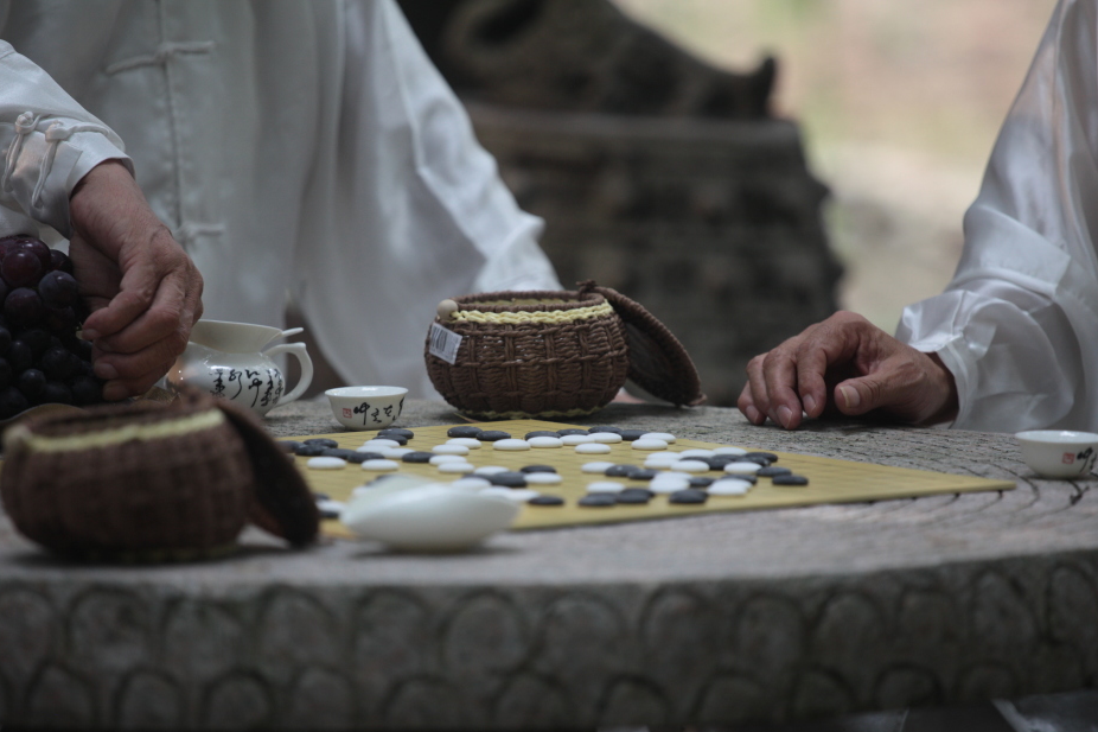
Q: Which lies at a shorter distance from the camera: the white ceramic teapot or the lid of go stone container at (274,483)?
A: lid of go stone container
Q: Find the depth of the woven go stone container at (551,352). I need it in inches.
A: 41.6
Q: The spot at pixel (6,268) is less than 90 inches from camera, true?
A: yes
